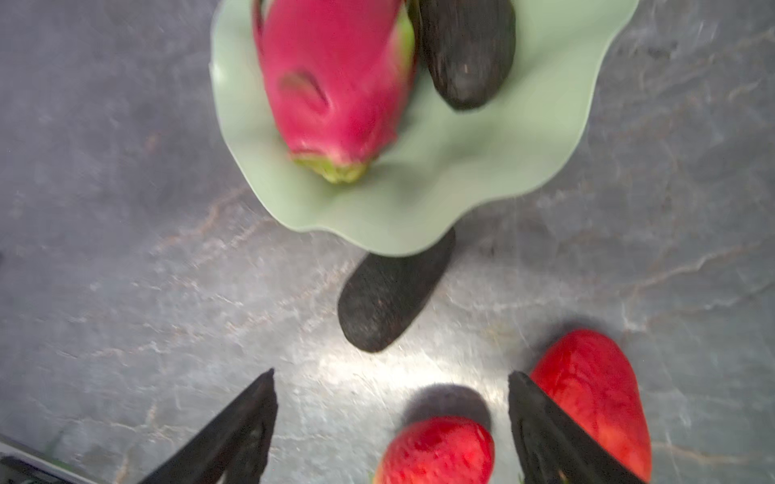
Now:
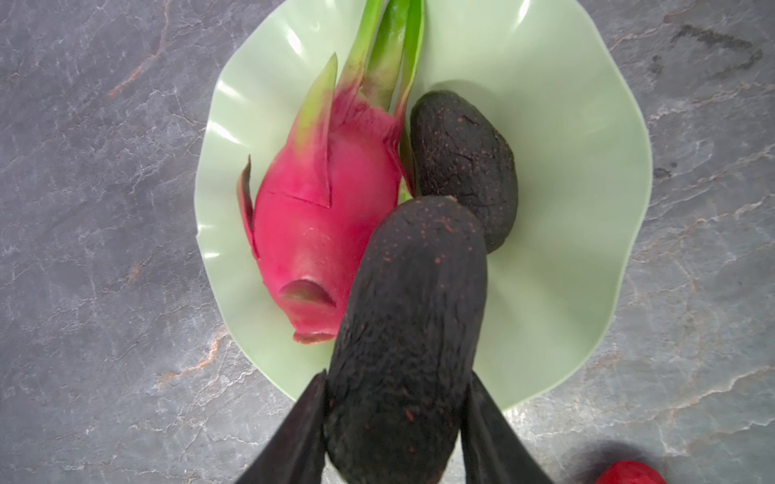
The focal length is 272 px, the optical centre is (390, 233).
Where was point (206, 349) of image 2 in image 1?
[207, 214]
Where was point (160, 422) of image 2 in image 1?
[157, 280]
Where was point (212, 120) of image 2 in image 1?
out of view
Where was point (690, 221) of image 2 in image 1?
[682, 102]
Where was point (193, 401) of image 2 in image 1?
[189, 262]
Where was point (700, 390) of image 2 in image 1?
[668, 268]
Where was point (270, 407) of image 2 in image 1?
[258, 270]
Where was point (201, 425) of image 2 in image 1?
[194, 284]
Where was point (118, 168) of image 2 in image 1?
[150, 45]
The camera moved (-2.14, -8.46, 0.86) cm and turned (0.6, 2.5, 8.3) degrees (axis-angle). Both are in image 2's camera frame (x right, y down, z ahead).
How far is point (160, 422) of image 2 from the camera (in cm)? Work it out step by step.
Match in image 1: (157, 280)
Lens distortion: small, but non-square pixels can throw off triangulation
Depth ≈ 25.6 cm
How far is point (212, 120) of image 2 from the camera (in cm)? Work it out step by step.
Match in image 1: out of view, so can't triangulate
Depth ≈ 16.1 cm
